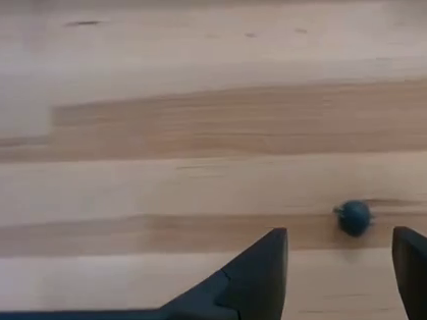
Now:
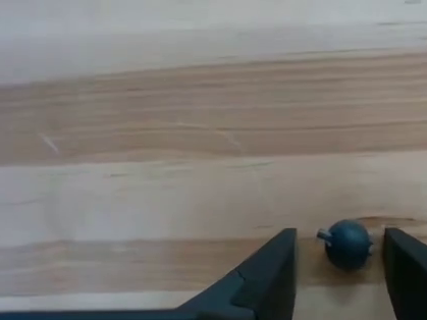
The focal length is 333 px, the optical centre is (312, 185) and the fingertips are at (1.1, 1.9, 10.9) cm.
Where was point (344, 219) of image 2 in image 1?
[351, 200]
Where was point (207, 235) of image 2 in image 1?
[250, 212]
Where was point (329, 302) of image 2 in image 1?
[338, 260]
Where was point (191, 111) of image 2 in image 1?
[239, 121]
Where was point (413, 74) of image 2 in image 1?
[398, 96]
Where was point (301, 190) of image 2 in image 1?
[319, 179]
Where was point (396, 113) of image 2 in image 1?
[387, 124]
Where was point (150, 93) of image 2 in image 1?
[210, 107]
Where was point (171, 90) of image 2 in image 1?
[225, 105]
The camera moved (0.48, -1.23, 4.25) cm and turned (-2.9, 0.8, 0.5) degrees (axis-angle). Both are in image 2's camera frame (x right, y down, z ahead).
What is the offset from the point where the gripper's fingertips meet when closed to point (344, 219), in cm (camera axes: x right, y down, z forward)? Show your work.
In image 1: (351, 200)
Lens distortion: small
Corrected for the turn = (351, 200) rotated by (2.9, -0.8, -0.5) degrees = (346, 183)
Parallax in y = 183 - 219 = -36 px
Pixels from centre = 183 - 185 = -2 px
Depth = (focal length * move down - pixels from centre * move ahead) / parallax = (333 * (-1.23) - (-2) * 4.25) / (-36) = (-409.59 - (-8.5)) / (-36) = -401.09 / (-36) = 11.1 cm
Right of the camera = (x - centre x) * depth / focal length = (344 - 312) * 11.1 / 333 = 1.1 cm
Down from the camera = (y - centre y) * depth / focal length = (219 - 185) * 11.1 / 333 = 1.1 cm
Offset = (right, down, depth) - fingertips = (1.1, 1.1, 11.1) - (1.1, 1.9, 10.9) = (0.0, -0.8, 0.2) cm
Would closing now pinch that exact spot? maybe
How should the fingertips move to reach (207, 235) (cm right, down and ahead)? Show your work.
In image 1: (250, 212)
Lens distortion: small
Corrected for the turn = (250, 212) rotated by (2.9, -0.8, -0.5) degrees = (246, 196)
Parallax in x = 246 - 207 = 39 px
Pixels from centre = 246 - 312 = -66 px
Depth = (focal length * move right - pixels from centre * move ahead) / parallax = (333 * 0.48 - (-66) * 4.25) / 39 = (159.84 - (-280.5)) / 39 = 440.34 / 39 = 11.3 cm
Right of the camera = (x - centre x) * depth / focal length = (207 - 312) * 11.3 / 333 = -3.6 cm
Down from the camera = (y - centre y) * depth / focal length = (235 - 185) * 11.3 / 333 = 1.7 cm
Offset = (right, down, depth) - fingertips = (-3.6, 1.7, 11.3) - (1.1, 1.9, 10.9) = (-4.7, -0.2, 0.4) cm
Would closing now pinch that exact spot? maybe
